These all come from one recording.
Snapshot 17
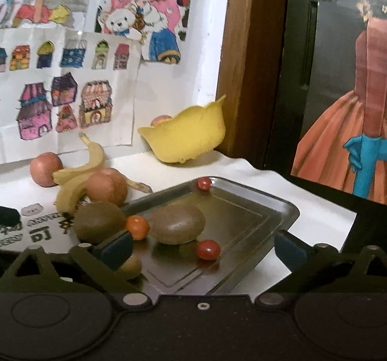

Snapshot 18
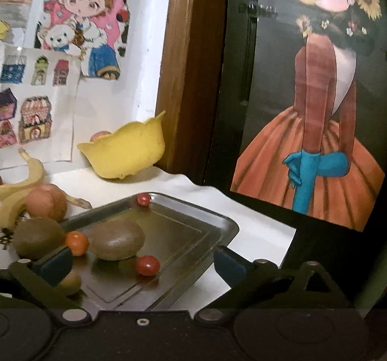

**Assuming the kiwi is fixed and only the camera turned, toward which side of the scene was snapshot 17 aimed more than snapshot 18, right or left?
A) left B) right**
A

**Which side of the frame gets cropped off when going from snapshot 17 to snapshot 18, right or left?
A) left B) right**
A

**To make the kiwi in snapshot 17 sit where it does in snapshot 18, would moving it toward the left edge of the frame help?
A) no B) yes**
B

